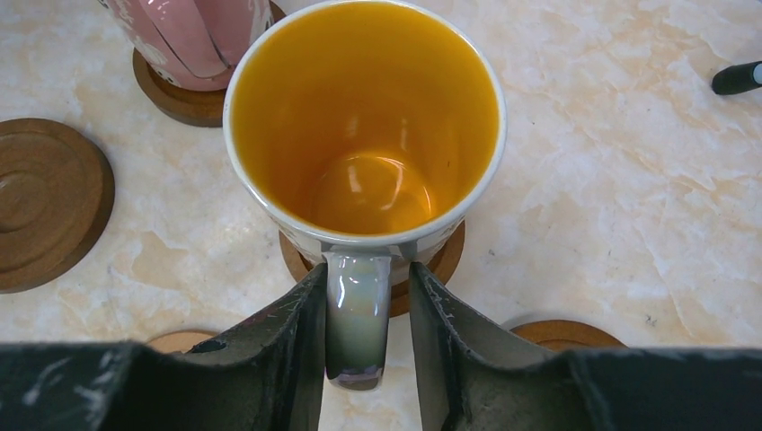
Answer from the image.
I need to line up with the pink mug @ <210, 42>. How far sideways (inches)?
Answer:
3.4 left
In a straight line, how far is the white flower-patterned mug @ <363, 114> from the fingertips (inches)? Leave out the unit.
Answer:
2.8
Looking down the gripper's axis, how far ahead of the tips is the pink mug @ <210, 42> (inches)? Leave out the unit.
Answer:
4.9
